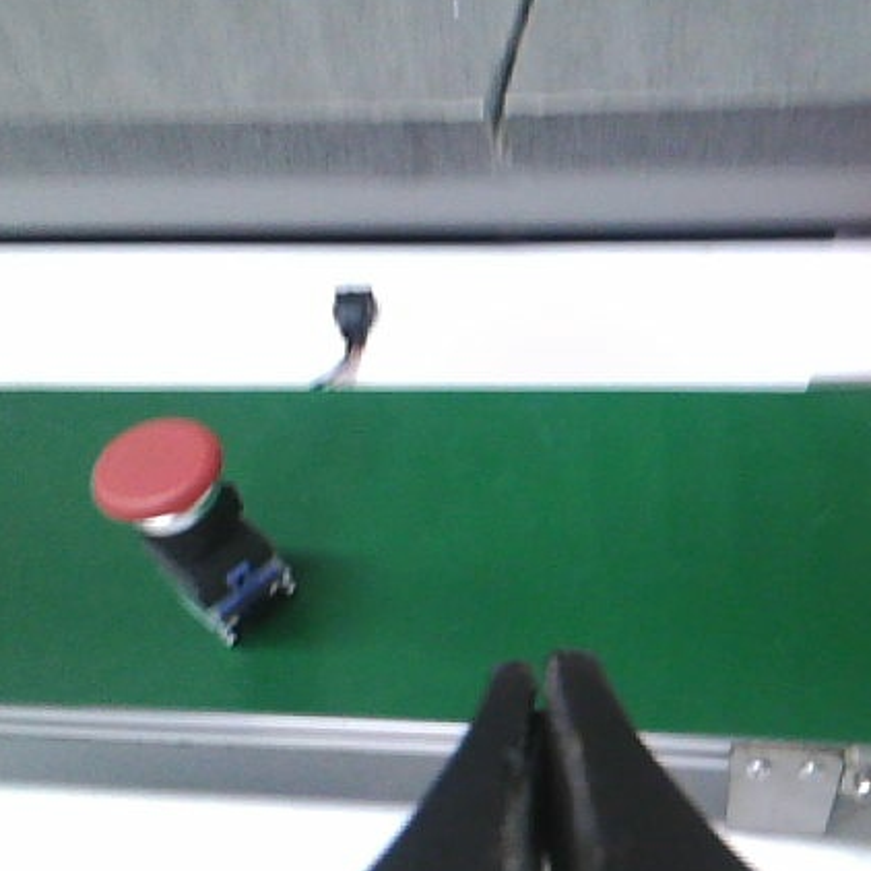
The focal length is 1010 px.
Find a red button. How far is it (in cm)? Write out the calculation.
Pixel: (153, 473)
Endpoints: (90, 480), (222, 455)
Size in the image = √((222 − 90)² + (480 − 455)²) = 134 px
Physical size ≈ 3.8 cm
Depth = focal length × physical size / size in the image = 1010 × 3.8 / 134 = 28.6 cm
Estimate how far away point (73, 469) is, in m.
0.407
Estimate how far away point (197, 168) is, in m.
0.555
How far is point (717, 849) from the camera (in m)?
0.075
